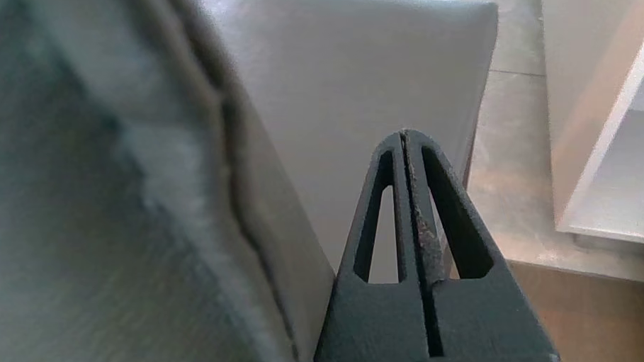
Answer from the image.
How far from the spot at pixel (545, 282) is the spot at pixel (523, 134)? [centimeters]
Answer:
39.6 centimeters
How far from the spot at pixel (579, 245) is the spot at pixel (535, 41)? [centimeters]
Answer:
72.4 centimeters
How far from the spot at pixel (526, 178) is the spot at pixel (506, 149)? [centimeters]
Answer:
9.7 centimeters
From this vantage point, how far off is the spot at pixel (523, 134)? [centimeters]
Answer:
106.4 centimeters
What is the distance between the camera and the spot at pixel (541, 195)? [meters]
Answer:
0.944 meters
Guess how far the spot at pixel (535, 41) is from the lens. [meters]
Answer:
1.300 meters
